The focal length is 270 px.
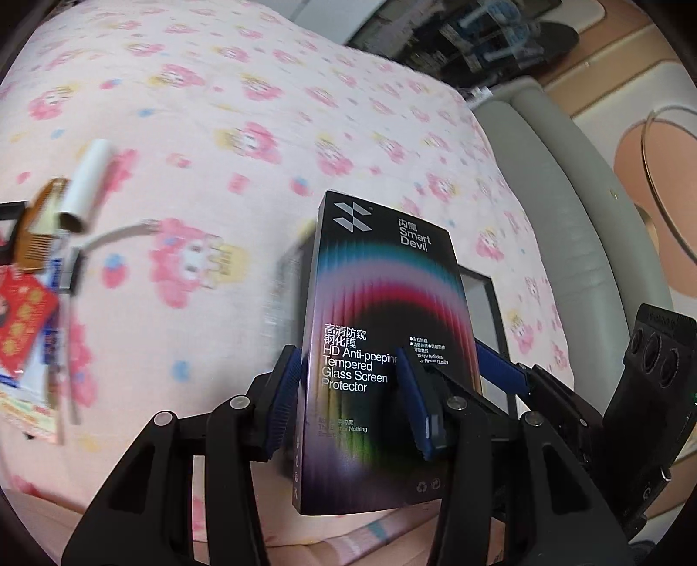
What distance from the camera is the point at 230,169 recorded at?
28.2 cm

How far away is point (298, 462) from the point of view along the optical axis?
9.0cm

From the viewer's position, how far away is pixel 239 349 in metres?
0.227

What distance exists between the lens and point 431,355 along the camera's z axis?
12.9 cm

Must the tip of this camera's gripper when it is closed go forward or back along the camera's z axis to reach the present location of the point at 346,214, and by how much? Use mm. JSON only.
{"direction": "forward", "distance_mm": 26}

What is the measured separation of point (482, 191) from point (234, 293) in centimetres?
68.5

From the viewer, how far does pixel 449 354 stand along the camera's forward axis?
13.3 centimetres

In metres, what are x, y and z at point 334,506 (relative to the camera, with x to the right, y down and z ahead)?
(-0.005, 0.087, 0.078)

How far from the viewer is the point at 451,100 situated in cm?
85.9

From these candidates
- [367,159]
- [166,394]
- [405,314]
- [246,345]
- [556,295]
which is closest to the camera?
[405,314]

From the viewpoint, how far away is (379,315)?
131 millimetres

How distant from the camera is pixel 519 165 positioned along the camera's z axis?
32.06 inches

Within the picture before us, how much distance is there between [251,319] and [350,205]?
15.0 centimetres

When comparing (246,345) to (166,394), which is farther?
(246,345)

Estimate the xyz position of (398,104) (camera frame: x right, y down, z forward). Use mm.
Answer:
(162, -565, 697)

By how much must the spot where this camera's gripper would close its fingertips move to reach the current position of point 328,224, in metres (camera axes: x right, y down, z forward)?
(-0.010, -0.069, 0.018)

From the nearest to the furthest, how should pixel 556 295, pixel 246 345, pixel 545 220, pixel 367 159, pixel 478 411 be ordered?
1. pixel 478 411
2. pixel 246 345
3. pixel 367 159
4. pixel 556 295
5. pixel 545 220

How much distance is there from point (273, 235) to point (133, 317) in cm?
17.5

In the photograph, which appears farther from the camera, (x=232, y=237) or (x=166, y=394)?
(x=232, y=237)

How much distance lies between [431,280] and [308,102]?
48.0 centimetres

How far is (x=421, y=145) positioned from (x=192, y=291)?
65.1 centimetres

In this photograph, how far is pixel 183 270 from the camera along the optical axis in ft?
0.712

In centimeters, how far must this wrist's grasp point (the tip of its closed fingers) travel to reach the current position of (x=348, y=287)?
3.4

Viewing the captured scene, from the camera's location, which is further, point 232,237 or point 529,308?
point 529,308

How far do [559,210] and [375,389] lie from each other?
96.4cm

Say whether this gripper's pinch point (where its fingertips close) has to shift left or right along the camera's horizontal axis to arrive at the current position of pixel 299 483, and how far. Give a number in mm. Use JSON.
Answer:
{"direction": "left", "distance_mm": 18}

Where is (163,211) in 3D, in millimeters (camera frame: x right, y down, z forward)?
(-186, -74, 220)
